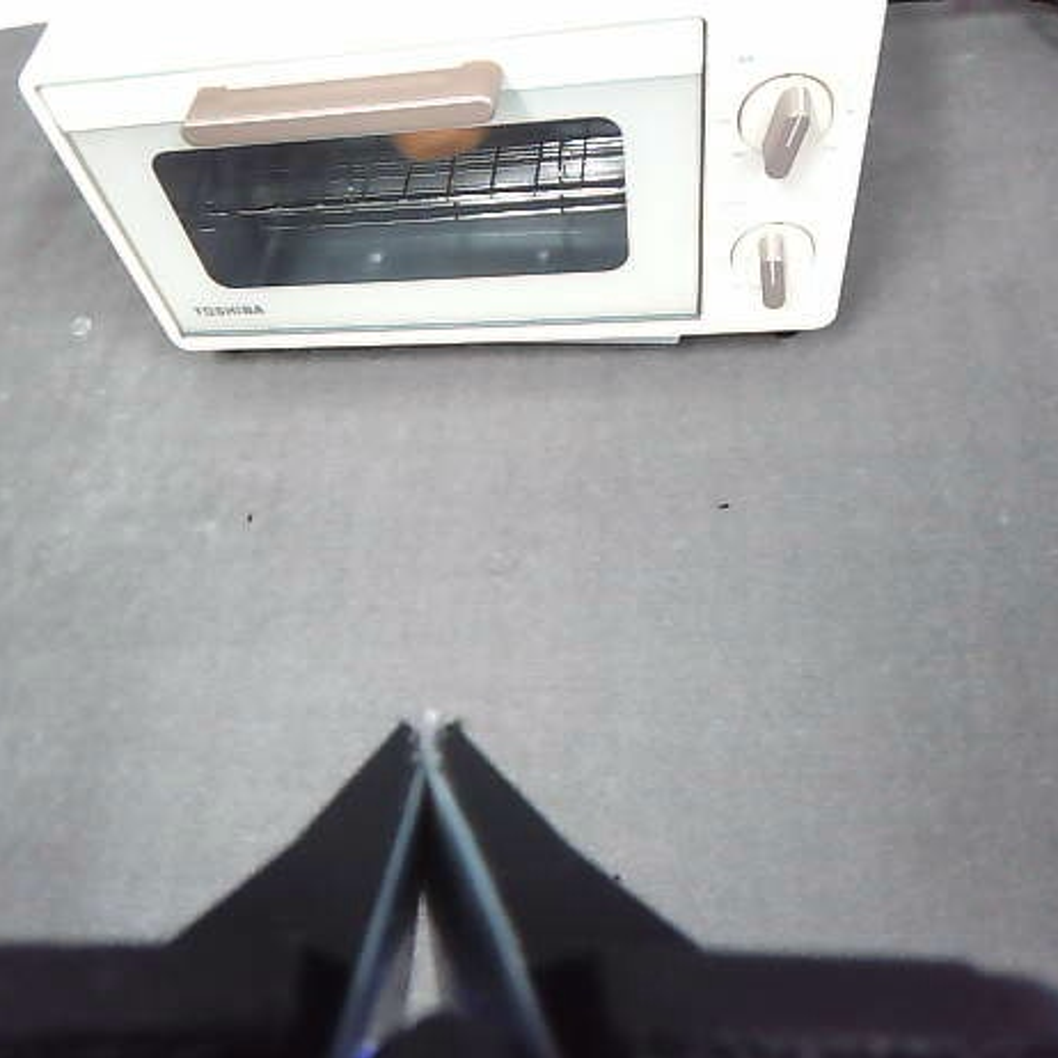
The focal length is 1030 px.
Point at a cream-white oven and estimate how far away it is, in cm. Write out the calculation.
Pixel: (612, 170)
Opposite edges: (73, 178), (859, 164)
Apparent size = sqrt((859 - 73)**2 + (178 - 164)**2) = 786 px
True size ~ 36.1 cm
Depth = focal length * true size / apparent size = 1030 * 36.1 / 786 = 47.3 cm
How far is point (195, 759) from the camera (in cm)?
49.1
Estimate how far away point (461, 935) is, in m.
0.101
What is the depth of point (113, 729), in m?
0.508
